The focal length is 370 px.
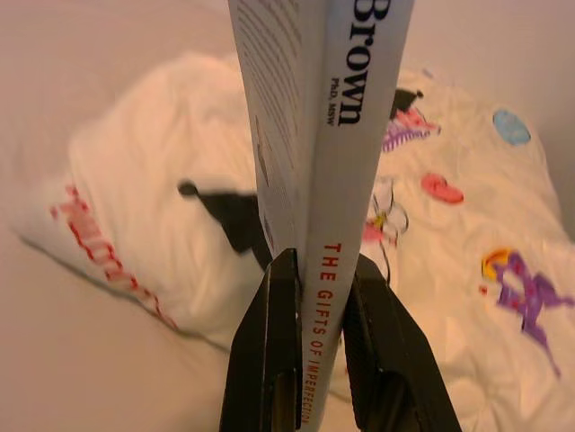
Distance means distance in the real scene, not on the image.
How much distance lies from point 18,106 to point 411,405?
1.789 feet

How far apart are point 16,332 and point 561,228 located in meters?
0.727

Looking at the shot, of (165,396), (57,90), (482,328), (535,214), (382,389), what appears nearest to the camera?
(382,389)

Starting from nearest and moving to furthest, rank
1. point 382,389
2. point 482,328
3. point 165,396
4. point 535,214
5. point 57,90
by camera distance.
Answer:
point 382,389, point 165,396, point 482,328, point 57,90, point 535,214

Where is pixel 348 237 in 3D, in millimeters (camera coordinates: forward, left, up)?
(74, -12, -5)

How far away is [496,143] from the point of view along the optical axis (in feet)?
2.424

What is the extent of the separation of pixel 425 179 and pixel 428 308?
308 mm

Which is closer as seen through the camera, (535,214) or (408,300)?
(408,300)

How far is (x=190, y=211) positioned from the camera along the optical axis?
0.334m

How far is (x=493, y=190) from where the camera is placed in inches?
24.55

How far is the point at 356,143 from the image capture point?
0.210ft

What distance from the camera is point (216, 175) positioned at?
0.371 meters

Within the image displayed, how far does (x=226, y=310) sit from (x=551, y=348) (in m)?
0.318

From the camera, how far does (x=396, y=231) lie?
0.387 m

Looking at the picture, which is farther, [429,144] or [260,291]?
[429,144]

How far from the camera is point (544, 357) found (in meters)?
0.352

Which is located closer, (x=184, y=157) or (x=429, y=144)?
(x=184, y=157)

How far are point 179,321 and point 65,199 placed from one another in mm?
142

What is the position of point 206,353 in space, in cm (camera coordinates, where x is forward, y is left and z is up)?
(33.1, 7.5, -12.7)

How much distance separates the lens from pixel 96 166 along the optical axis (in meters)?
0.319

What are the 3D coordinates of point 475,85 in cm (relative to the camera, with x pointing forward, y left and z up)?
(81.7, -41.4, 28.1)

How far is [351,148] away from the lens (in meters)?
0.064

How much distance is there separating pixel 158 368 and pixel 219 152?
21.3cm
